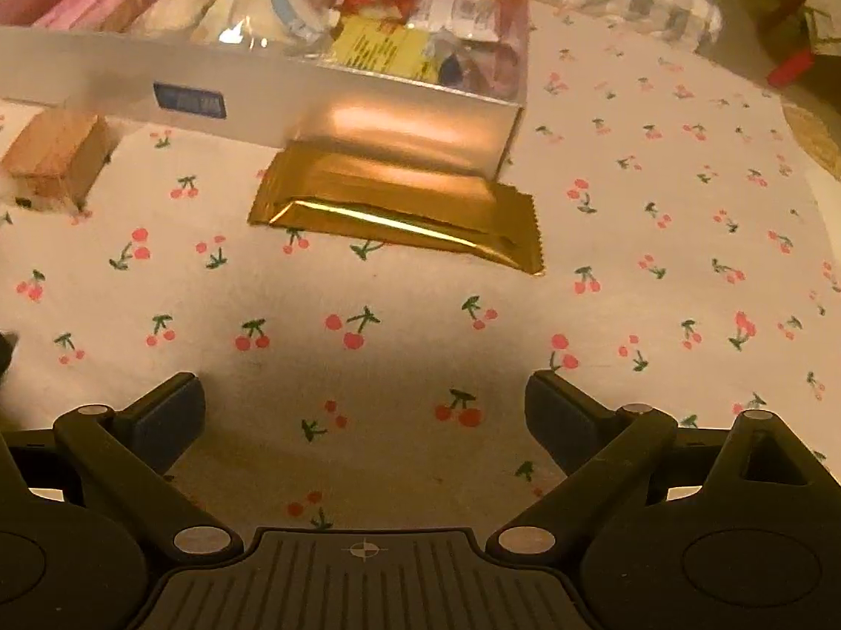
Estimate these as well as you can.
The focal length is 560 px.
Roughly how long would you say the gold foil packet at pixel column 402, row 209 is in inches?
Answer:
4.2
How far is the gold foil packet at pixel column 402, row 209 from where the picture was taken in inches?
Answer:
7.5
